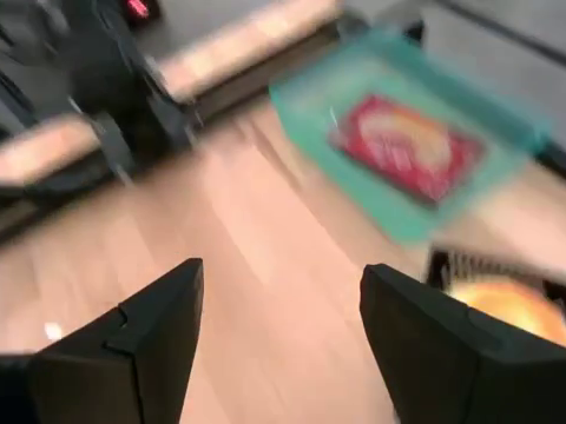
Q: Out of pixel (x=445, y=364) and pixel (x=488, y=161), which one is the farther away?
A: pixel (x=488, y=161)
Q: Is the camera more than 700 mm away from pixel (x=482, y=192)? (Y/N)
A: N.
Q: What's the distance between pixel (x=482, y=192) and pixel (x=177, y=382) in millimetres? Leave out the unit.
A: 442
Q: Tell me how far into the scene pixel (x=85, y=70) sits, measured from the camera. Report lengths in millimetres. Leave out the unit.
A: 402
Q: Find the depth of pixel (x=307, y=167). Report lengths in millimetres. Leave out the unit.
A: 492
